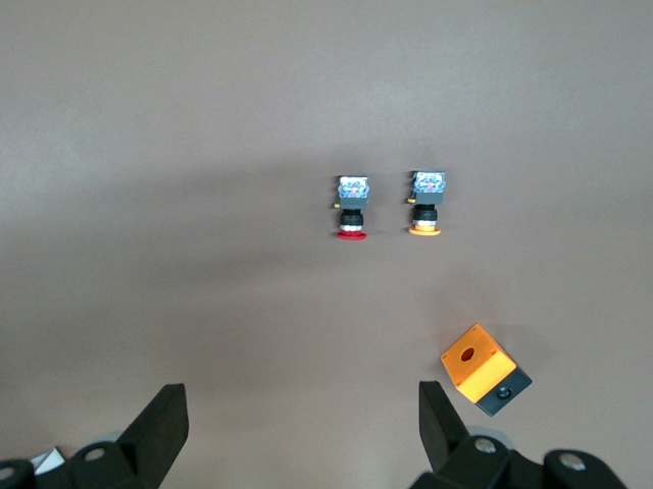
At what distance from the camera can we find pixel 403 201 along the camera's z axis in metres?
0.497

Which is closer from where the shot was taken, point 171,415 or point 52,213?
point 171,415

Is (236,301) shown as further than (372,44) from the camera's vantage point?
Yes

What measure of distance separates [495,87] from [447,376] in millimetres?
389

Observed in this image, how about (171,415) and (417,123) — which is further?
(417,123)

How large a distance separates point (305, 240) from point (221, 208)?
113 millimetres

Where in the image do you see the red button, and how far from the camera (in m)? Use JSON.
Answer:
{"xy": [352, 208], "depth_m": 0.472}

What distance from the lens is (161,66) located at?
0.453 m

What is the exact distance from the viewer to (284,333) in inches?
21.39

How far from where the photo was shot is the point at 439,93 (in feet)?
1.516

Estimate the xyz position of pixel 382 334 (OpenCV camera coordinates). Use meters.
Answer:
(0.073, 0.122, 0.545)

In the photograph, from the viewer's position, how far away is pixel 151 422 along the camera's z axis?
123mm

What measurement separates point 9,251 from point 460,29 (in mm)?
623

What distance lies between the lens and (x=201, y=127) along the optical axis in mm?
471

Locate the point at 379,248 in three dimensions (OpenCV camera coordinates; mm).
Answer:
(65, 3, 512)

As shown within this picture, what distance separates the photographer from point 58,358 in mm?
551

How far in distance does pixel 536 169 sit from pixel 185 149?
432 mm

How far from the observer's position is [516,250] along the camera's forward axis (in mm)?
514
